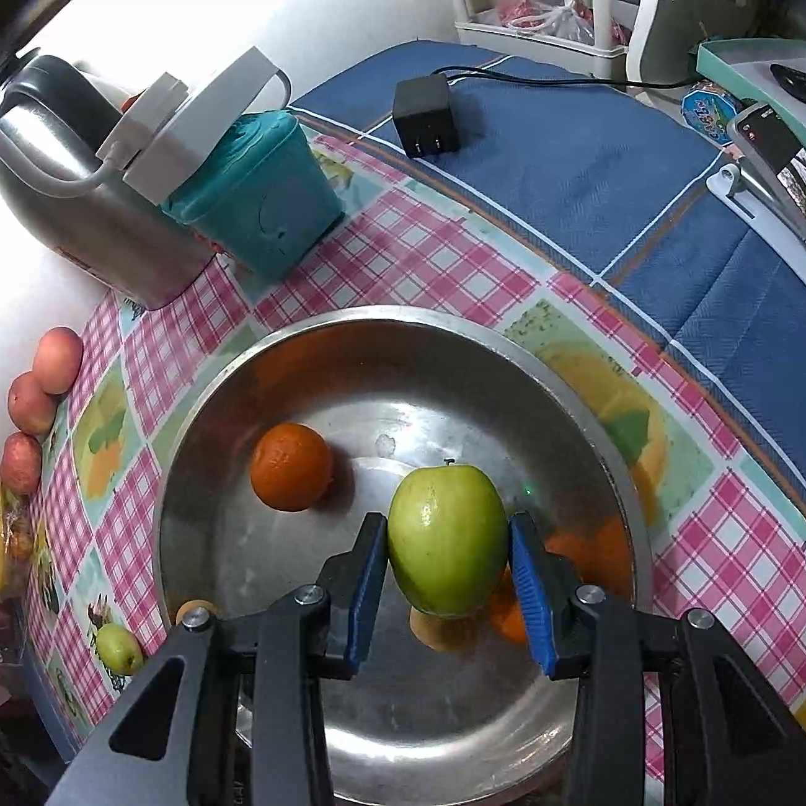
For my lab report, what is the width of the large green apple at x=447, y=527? 34 millimetres
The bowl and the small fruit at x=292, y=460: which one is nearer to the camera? the small fruit
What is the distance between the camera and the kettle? 207 millimetres
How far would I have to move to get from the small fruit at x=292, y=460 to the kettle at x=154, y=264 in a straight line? 216 millimetres
